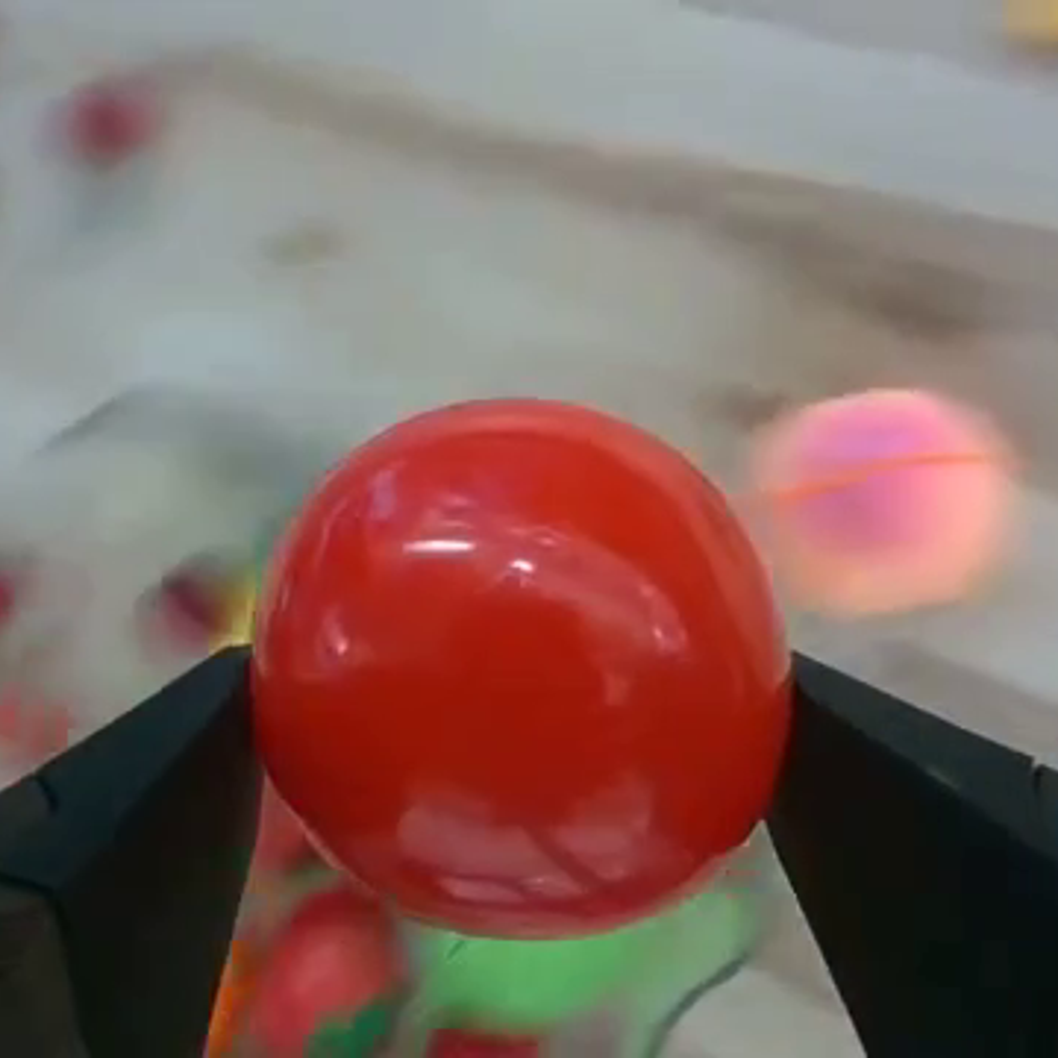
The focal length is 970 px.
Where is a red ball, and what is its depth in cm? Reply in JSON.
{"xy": [524, 659], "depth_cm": 8.3}
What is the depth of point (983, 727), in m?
0.237
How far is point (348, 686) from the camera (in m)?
0.086
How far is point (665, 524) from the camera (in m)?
0.087
